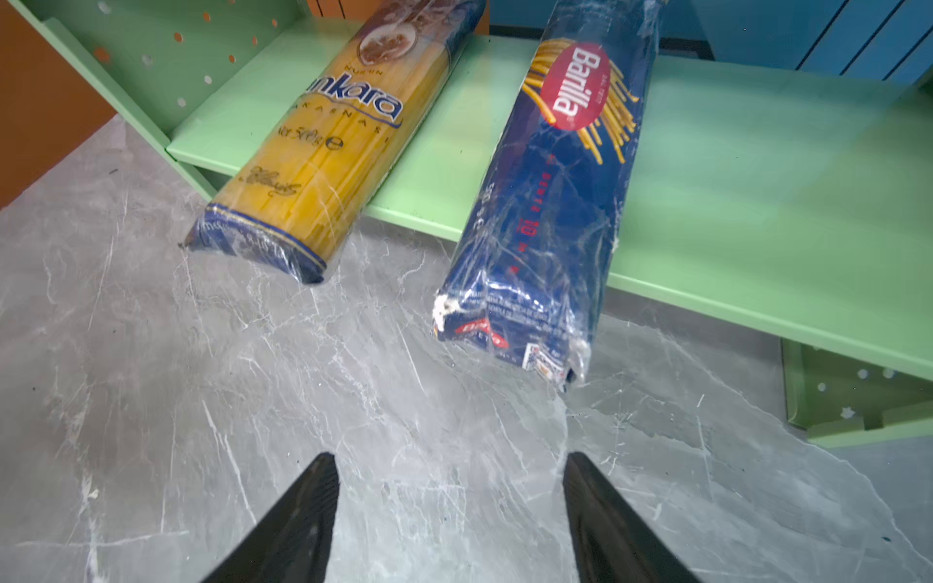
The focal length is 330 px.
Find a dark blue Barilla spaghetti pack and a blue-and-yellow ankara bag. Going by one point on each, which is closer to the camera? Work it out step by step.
Dark blue Barilla spaghetti pack: at (550, 212), depth ≈ 12.7 cm
Blue-and-yellow ankara bag: at (324, 166), depth ≈ 17.5 cm
Comparison: 12.7 < 17.5
Closer to the camera: dark blue Barilla spaghetti pack
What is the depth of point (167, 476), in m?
0.257
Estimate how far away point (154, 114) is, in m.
0.245
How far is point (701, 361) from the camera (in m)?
0.262
